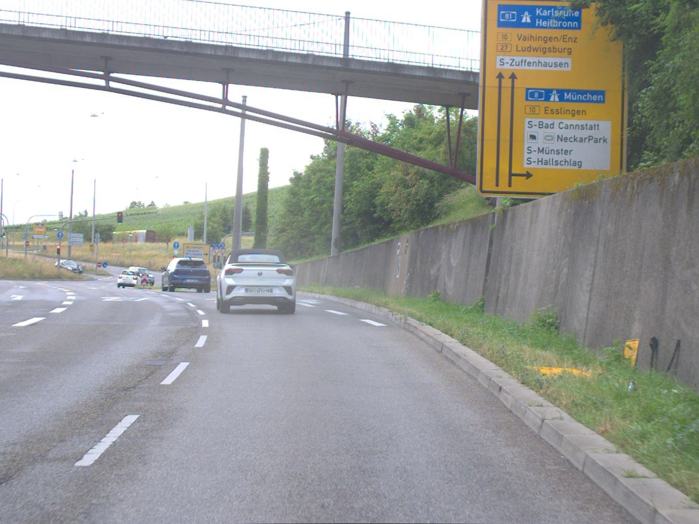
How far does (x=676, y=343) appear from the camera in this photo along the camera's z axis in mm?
14698

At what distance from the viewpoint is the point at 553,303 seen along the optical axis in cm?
2258

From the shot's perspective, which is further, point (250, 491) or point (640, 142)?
point (640, 142)

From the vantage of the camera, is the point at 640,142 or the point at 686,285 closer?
the point at 686,285

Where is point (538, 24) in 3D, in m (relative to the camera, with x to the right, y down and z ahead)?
(3.46, -4.33, 27.45)

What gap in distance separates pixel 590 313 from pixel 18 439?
9745 mm

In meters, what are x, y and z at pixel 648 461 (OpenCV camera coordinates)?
(1.94, 1.29, 9.72)

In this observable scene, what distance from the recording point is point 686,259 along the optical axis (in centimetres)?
1472

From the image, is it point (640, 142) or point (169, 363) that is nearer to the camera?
point (169, 363)

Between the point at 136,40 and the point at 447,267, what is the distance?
11.2 meters

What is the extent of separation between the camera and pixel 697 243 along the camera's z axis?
566 inches

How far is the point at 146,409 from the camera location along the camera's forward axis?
45.4 ft

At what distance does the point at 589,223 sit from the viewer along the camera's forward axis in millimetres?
20721

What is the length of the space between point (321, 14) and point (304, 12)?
1.60ft

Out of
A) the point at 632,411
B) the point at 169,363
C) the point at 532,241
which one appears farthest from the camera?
the point at 532,241

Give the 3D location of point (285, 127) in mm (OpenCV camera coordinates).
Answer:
(-1912, -4009, 44938)

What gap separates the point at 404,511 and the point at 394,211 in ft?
163

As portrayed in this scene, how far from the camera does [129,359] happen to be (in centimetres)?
1989

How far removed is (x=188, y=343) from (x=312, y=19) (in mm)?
20784

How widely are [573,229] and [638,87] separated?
6.48m

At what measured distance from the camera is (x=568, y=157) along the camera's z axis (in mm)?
27292

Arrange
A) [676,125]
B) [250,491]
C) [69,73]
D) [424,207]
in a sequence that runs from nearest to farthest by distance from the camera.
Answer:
[250,491]
[676,125]
[69,73]
[424,207]

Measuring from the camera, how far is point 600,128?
89.5 feet
